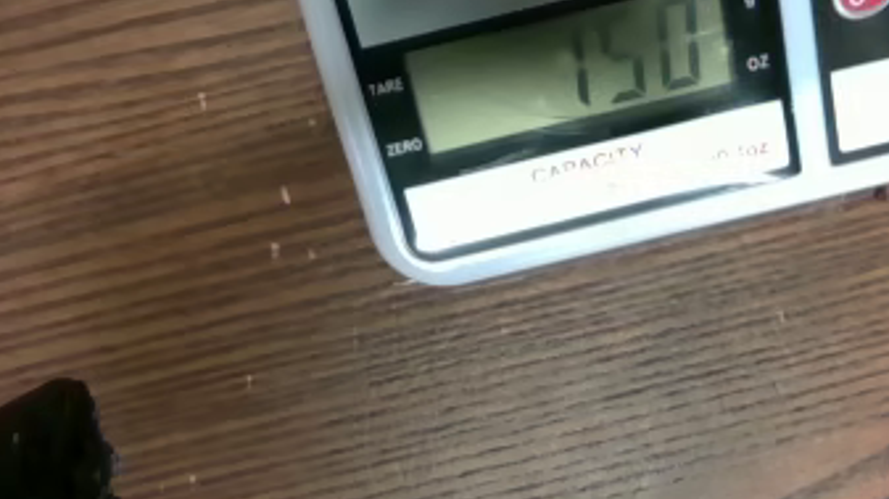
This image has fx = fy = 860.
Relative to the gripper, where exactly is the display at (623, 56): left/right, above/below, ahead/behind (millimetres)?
right 17 mm, up 22 mm, forward 60 mm
